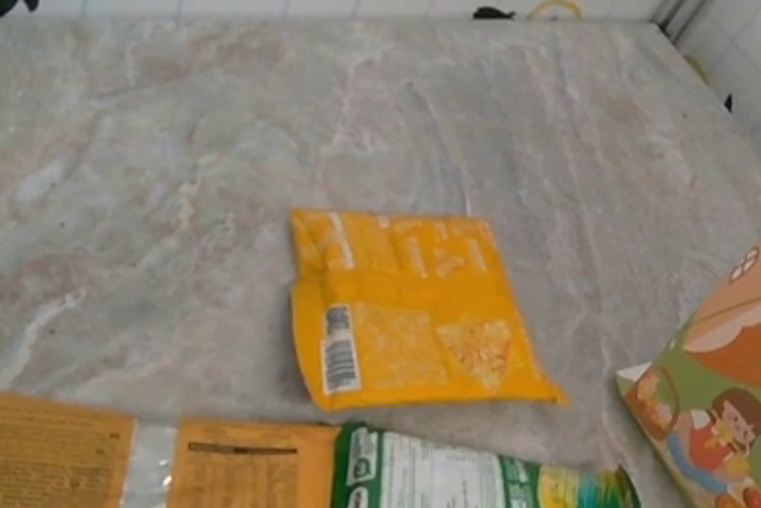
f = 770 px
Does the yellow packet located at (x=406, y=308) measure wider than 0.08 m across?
yes
